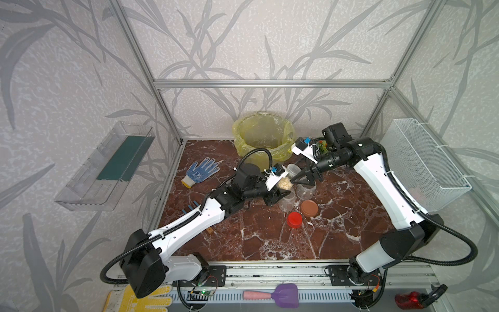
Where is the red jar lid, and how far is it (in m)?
(294, 219), 0.886 m
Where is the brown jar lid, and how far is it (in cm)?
(309, 208), 92.1 cm
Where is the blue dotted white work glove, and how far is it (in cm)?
(196, 174), 105.9 cm
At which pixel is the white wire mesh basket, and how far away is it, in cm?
(432, 174), 62.4 cm
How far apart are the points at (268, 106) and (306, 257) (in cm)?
78.0
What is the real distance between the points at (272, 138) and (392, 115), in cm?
63.5
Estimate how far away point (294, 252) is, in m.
0.812
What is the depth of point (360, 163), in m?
0.496
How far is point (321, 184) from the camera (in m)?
1.026
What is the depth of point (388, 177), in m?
0.463
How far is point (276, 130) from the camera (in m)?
0.979
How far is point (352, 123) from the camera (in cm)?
118.4
